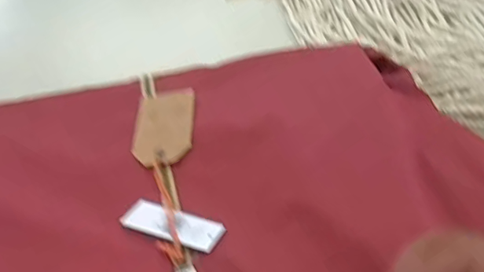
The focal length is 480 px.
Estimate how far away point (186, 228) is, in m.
0.403
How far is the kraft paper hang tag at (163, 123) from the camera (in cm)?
50.0
